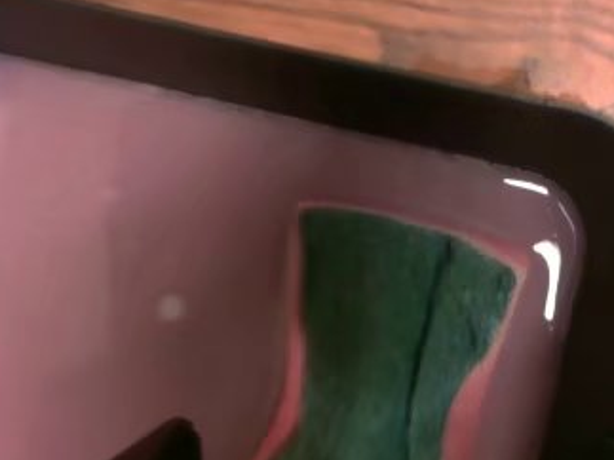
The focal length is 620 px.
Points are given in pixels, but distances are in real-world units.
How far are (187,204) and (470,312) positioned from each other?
7.6 cm

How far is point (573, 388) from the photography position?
132 millimetres

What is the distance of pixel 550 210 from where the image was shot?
0.142 meters

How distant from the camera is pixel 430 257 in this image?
0.148 m

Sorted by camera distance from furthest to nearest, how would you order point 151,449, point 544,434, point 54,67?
point 54,67, point 544,434, point 151,449

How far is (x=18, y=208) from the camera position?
0.170m

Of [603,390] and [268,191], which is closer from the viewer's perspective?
[603,390]

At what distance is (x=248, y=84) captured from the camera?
141 mm

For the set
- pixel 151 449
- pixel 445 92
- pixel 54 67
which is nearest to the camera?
pixel 151 449

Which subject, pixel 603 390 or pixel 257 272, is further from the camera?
pixel 257 272

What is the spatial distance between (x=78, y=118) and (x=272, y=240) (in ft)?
0.194

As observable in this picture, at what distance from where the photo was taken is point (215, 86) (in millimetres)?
149

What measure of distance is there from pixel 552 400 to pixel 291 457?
6.5cm

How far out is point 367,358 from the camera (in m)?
0.151

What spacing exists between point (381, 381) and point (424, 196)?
0.046 metres

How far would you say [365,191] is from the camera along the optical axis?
0.498 feet

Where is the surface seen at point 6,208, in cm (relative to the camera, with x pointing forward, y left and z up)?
(17.1, 7.7, 0.6)

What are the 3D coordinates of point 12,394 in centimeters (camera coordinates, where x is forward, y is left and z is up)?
(17.0, 7.5, -4.3)

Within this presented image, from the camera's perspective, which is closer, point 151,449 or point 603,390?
point 151,449

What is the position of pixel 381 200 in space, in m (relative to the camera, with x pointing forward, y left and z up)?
(0.151, -0.019, 0.007)

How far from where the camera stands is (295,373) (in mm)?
155

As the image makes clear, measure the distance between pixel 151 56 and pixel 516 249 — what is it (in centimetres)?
9.5
